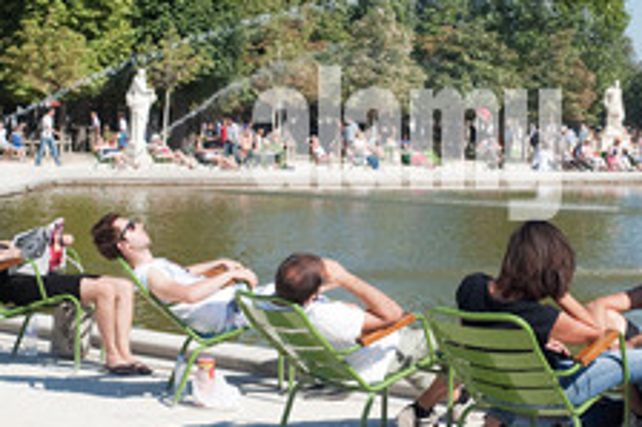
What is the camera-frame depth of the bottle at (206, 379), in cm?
713.3
